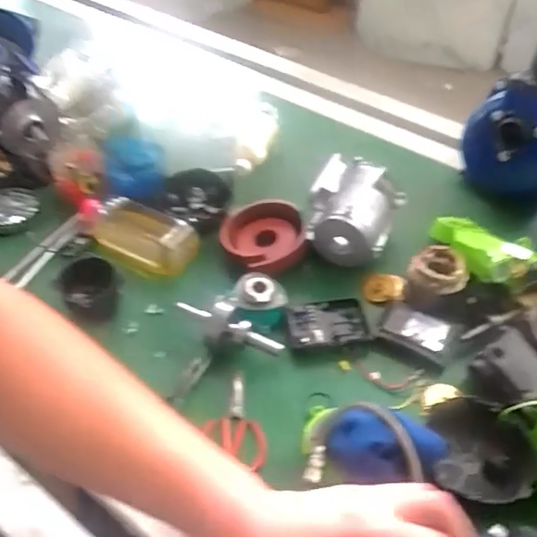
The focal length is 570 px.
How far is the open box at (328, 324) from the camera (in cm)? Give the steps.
Endpoints: (285, 329), (366, 319)
Real size: about 13.1 cm
Size in pixels = sqrt((366 - 285)^2 + (329 - 319)^2) = 82 px
Depth = focal length * real size / size in pixels = 570 * 13.1 / 82 = 91.1 cm
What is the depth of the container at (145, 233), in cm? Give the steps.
Endpoints: (95, 219), (193, 259)
Real size: about 19.4 cm
Size in pixels = sqrt((193 - 95)^2 + (259 - 219)^2) = 106 px
Depth = focal length * real size / size in pixels = 570 * 19.4 / 106 = 104.3 cm
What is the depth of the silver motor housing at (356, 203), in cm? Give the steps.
Endpoints: (372, 163), (327, 261)
Real size: about 19.3 cm
Size in pixels = sqrt((372 - 327)^2 + (261 - 163)^2) = 108 px
Depth = focal length * real size / size in pixels = 570 * 19.3 / 108 = 101.9 cm
